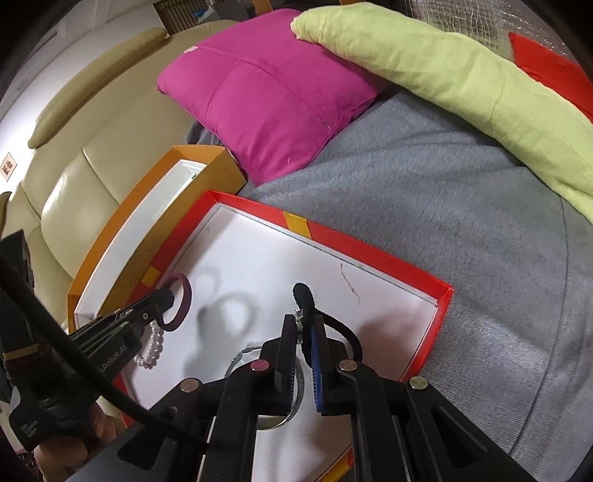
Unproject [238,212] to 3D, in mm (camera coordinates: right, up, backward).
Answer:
(-68, 53, -239)

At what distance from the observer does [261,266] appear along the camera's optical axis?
195 millimetres

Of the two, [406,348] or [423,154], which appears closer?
[406,348]

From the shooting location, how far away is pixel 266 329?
0.163 m

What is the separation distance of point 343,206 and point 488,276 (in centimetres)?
14.4

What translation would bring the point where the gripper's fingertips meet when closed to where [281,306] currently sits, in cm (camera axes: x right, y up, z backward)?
(-1.6, 0.3, -4.0)

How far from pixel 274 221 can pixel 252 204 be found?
27 millimetres

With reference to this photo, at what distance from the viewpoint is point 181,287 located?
22.1 cm

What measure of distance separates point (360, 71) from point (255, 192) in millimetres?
234

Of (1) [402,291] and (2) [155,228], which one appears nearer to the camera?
(1) [402,291]

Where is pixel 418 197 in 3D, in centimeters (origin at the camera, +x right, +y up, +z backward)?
(11.0, 5.9, -18.6)

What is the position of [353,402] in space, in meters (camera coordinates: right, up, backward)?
(0.017, -0.044, -0.060)

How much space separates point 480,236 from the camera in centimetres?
14.9

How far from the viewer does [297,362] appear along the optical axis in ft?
0.465

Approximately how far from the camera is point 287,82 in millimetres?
229

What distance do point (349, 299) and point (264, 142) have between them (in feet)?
0.685

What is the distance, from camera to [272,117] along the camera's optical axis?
23.8cm

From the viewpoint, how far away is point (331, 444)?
10.8 cm

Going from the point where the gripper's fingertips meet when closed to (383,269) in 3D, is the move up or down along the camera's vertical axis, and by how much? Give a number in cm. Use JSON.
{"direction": "up", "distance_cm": 3.1}

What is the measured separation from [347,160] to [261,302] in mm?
173

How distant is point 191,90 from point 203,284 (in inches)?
11.90

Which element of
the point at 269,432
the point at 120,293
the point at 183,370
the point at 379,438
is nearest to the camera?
the point at 379,438

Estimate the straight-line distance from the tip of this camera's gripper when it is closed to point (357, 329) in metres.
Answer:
0.040

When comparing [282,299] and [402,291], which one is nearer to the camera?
[402,291]

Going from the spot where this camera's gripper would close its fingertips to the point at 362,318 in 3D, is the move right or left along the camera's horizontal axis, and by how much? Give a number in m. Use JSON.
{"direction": "right", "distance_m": 0.040}

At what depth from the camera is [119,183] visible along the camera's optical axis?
1.057 ft

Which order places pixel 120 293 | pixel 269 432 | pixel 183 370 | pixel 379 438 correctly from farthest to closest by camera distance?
pixel 120 293, pixel 183 370, pixel 269 432, pixel 379 438
